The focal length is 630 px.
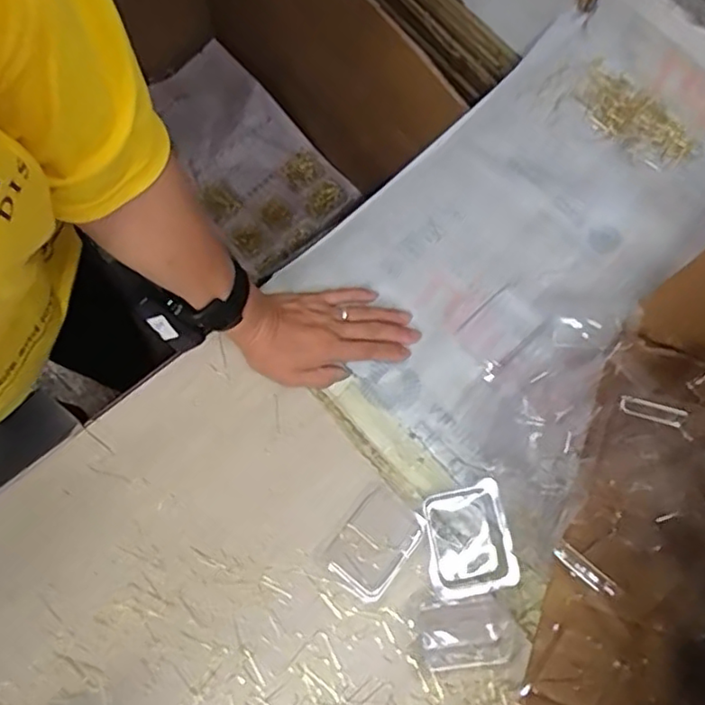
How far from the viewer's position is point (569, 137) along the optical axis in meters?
0.679

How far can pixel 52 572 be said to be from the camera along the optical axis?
21.51 inches

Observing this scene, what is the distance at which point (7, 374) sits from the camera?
1.644ft

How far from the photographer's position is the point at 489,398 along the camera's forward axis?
598 millimetres

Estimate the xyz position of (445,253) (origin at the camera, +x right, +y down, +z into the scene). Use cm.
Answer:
(9.5, -10.1, 64.0)

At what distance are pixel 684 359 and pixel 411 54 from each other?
456 millimetres

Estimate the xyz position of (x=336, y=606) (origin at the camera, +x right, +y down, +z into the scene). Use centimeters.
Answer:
(-1.4, 22.0, 54.5)

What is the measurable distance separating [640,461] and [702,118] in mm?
384

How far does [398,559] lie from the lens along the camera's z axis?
21.63 inches

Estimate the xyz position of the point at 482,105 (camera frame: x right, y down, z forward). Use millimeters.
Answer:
(147, -278, 707)

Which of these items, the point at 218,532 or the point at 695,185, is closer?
the point at 218,532

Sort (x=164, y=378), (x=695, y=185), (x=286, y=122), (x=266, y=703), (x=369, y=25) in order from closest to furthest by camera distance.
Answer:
1. (x=266, y=703)
2. (x=164, y=378)
3. (x=695, y=185)
4. (x=369, y=25)
5. (x=286, y=122)

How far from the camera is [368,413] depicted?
0.596 metres

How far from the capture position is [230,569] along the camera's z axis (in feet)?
1.810

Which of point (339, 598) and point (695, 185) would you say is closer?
point (339, 598)

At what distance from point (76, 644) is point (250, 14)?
0.946 meters

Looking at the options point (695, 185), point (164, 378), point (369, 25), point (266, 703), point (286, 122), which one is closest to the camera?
point (266, 703)

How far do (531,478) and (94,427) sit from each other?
405mm

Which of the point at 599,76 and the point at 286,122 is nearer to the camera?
the point at 599,76

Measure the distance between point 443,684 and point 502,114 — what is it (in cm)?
57.7

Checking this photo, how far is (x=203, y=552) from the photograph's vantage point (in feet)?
1.820

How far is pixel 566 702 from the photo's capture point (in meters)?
0.528

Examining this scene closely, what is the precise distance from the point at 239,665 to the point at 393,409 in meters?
0.258
